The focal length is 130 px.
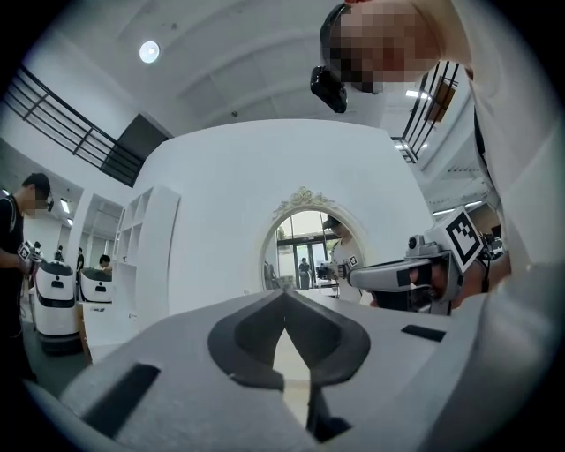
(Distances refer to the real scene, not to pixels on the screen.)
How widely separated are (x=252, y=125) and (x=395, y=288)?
1412mm

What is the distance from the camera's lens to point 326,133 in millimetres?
781

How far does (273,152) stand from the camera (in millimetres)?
854

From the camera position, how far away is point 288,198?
628 mm

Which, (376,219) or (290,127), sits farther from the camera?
(290,127)

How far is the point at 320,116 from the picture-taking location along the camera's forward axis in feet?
12.214

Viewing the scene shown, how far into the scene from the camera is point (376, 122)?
3.073 m

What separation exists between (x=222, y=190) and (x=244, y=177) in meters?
0.181

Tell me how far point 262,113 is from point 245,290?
491.5 centimetres

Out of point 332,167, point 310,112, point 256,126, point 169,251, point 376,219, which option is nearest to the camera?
point 376,219

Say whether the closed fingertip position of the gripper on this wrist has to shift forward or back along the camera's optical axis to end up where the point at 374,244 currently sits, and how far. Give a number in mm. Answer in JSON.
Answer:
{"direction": "forward", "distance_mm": 400}

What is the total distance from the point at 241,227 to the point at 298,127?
839 millimetres

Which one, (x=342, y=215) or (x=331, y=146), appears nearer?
(x=342, y=215)

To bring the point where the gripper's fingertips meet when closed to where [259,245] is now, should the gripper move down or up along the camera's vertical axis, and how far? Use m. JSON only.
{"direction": "down", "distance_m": 0.048}

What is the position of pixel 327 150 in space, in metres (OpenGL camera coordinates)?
(0.278, 0.455, -0.734)

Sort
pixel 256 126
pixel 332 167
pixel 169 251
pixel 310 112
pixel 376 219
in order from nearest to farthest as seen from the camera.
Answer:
pixel 376 219 → pixel 332 167 → pixel 169 251 → pixel 256 126 → pixel 310 112

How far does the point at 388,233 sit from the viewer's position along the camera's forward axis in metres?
0.506

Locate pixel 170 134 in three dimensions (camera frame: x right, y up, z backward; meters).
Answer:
(-3.272, 2.631, -2.751)

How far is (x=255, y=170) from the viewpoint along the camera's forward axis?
2.763 ft

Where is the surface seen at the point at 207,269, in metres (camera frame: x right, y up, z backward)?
(-0.456, -0.274, -0.717)

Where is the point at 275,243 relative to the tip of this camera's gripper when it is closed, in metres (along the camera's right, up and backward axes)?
(-0.044, -0.046, -0.580)

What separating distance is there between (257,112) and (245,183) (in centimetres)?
429.6

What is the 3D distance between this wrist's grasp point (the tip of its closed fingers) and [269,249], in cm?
57.6

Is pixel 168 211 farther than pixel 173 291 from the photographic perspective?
Yes

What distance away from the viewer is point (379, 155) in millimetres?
631

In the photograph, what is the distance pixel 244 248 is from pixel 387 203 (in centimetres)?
76.1

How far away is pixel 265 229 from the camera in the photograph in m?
0.628
